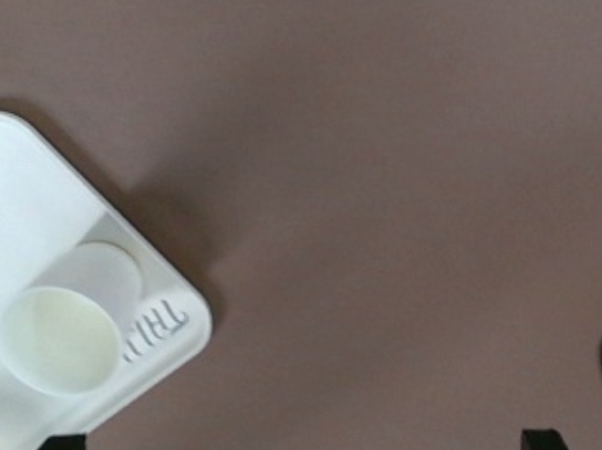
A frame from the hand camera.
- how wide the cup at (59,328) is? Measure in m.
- 0.068 m
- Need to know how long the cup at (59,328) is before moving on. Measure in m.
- 0.102 m
